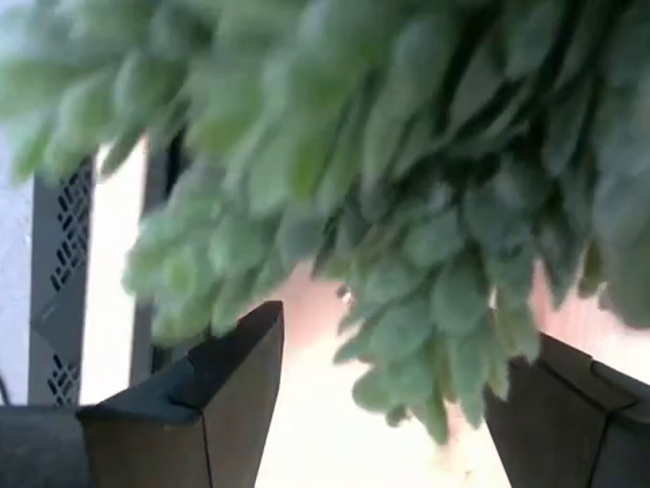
[request] Please determine whether pixel column 125, row 180 is closer to the camera than pixel column 203, row 456.
[reply] No.
[request] distance from camera to pixel column 274, row 433?
[reply] Approximately 14.1 centimetres.
[request] how about pixel column 156, row 187, is it farther than 8.6 centimetres from the camera
[reply] Yes.
[request] Camera distance of pixel column 10, row 323?
[reply] Approximately 107.6 centimetres.
[request] What's the camera's distance to pixel column 22, row 302?
[reply] Approximately 107.0 centimetres.
[request] I'd like the distance from the camera to pixel column 599, row 458.
[reply] Approximately 5.9 centimetres.
[request] How far do you reckon pixel column 22, row 302 is from pixel column 10, row 323?
[reply] Approximately 6.1 centimetres.
